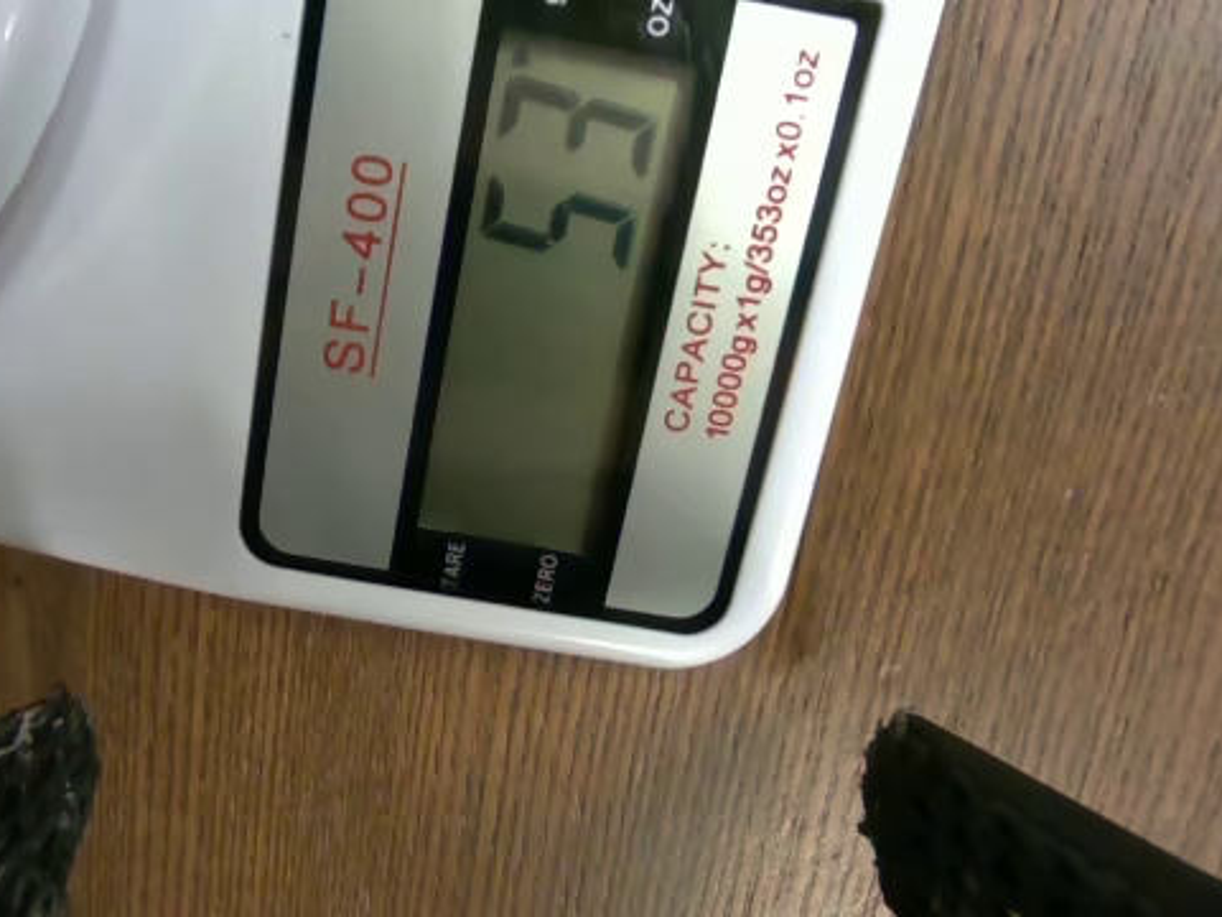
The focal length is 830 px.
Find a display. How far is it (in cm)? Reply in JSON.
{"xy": [586, 103], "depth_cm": 8.3}
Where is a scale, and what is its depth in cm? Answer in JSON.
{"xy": [322, 304], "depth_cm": 8.7}
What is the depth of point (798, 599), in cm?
10.9
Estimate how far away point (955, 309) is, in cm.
9.9
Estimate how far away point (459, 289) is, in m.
0.087
